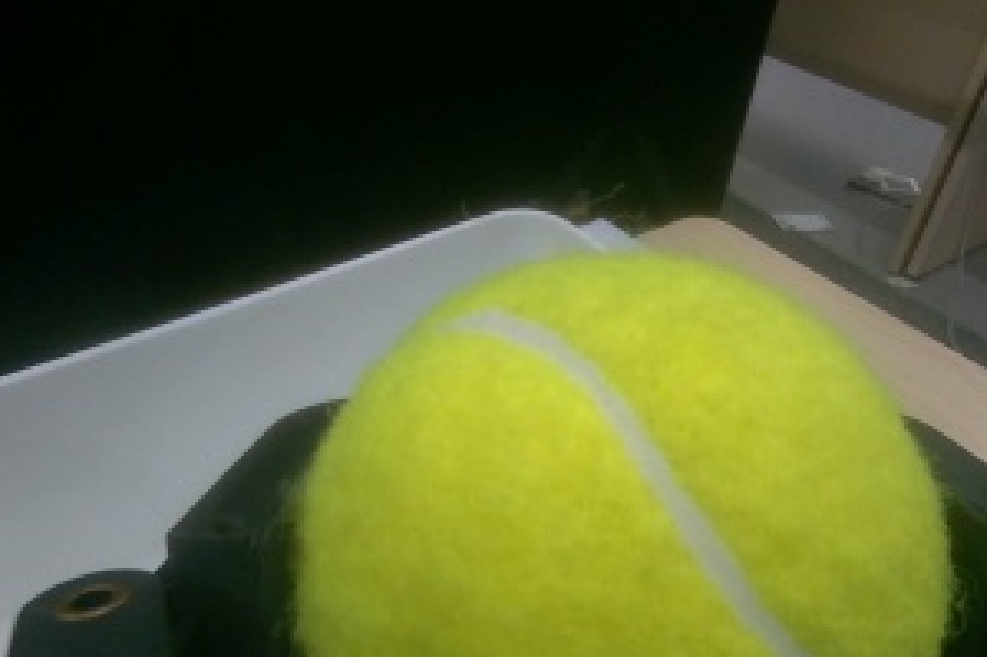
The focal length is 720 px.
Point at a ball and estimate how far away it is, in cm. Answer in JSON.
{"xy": [609, 529], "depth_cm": 5.4}
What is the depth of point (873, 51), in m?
1.49
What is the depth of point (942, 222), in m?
1.54
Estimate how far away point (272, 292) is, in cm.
22.7
